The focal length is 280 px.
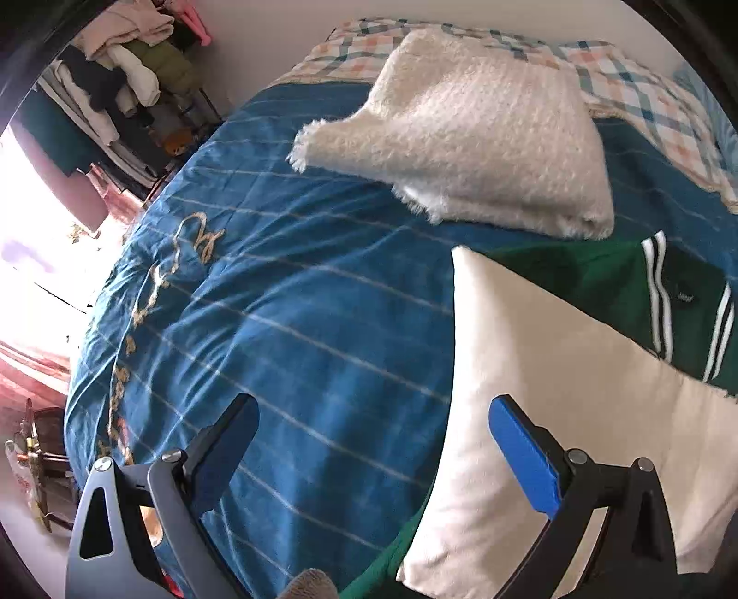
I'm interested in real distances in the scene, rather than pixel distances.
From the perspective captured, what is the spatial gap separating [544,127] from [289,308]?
0.952 feet

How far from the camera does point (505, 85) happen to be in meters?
0.180

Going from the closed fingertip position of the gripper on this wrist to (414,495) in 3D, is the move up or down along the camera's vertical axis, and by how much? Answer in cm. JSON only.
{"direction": "down", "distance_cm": 10.1}

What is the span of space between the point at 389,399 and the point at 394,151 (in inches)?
7.95

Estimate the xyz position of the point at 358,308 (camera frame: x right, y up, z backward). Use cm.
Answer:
(-1.0, 0.0, -23.7)

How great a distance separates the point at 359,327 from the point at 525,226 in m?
0.183

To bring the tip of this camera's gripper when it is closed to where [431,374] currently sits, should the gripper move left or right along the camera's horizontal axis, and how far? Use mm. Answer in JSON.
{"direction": "right", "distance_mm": 46}

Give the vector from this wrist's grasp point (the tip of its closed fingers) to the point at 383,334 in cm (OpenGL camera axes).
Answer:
(1.1, 1.5, -9.4)

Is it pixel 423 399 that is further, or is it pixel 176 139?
pixel 176 139

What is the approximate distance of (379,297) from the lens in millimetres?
237

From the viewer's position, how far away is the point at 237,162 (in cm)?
35.5

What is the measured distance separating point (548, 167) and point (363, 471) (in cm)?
29.0

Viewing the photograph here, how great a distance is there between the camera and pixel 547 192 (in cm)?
19.5

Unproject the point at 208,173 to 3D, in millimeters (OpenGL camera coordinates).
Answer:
(-262, 219, -362)

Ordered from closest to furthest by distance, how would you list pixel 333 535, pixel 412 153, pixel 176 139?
1. pixel 333 535
2. pixel 412 153
3. pixel 176 139

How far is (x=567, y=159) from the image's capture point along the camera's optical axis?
17.8 centimetres

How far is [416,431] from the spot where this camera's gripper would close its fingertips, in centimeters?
8.8

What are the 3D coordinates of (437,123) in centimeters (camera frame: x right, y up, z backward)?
(5.9, 16.4, -20.5)

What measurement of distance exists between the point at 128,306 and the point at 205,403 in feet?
0.733

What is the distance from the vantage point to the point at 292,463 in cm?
19.5

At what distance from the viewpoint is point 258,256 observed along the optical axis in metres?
0.279

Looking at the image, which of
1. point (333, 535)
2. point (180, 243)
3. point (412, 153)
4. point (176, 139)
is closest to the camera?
point (333, 535)

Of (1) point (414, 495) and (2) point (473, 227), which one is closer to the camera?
(1) point (414, 495)

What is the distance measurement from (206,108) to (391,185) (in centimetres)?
157.0

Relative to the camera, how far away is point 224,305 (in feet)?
0.878

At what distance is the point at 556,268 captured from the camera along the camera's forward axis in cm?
20.9

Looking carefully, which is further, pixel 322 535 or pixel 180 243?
pixel 180 243
